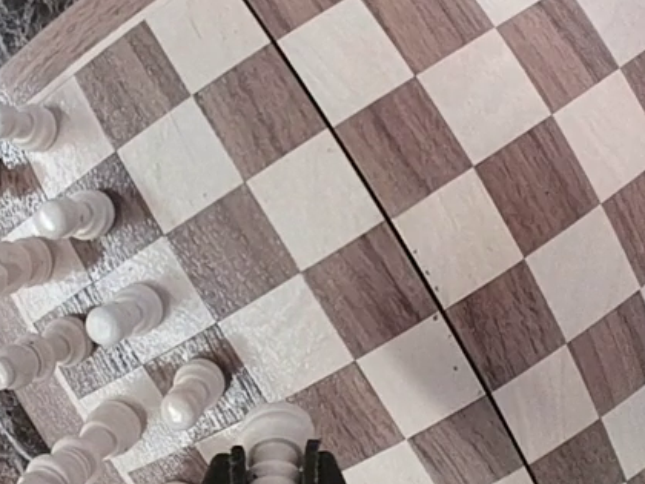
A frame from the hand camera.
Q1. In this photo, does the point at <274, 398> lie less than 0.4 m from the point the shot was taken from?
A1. Yes.

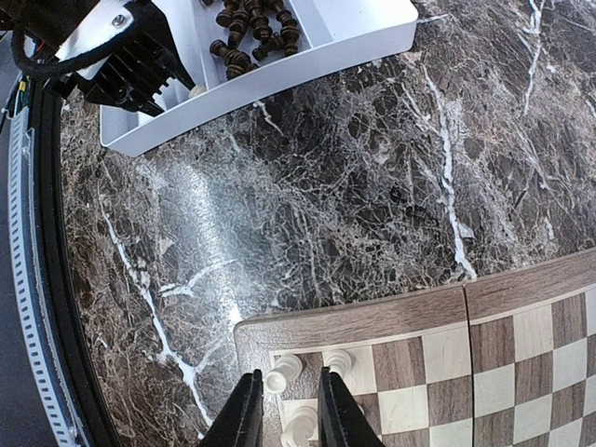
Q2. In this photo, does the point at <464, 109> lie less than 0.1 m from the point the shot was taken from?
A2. No.

